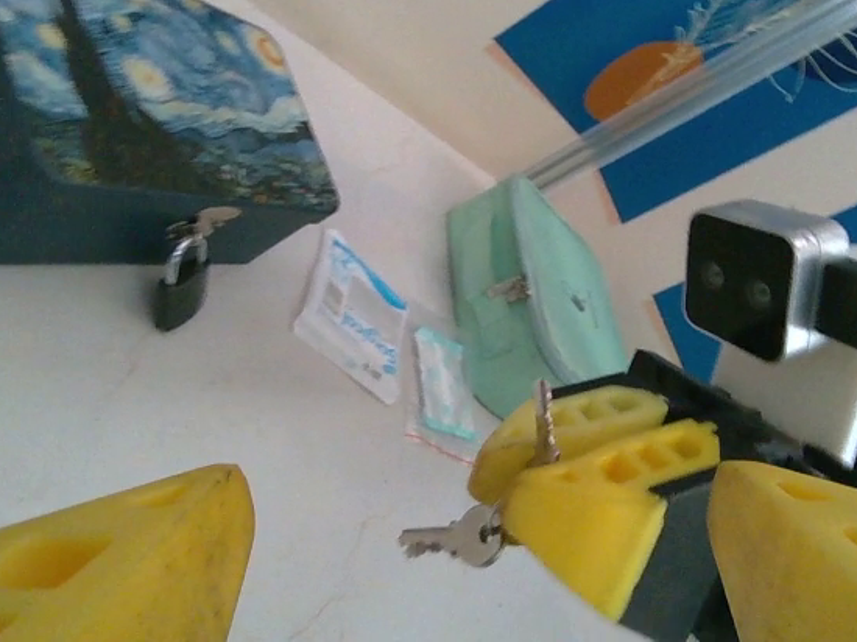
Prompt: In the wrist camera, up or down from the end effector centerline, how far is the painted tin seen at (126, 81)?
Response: Up 1.2 in.

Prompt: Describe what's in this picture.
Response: A robot workspace with a white surface holding a box with a swirling night-sky painting on its lid, a padlock, small packets and a mint green bag, while yellow gripper fingers hold some keys.

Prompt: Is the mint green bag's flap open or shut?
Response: Shut

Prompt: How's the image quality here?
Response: It's a bit soft and grainy, but bright enough to make things out.

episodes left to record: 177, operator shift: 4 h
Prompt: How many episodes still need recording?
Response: 177 episodes

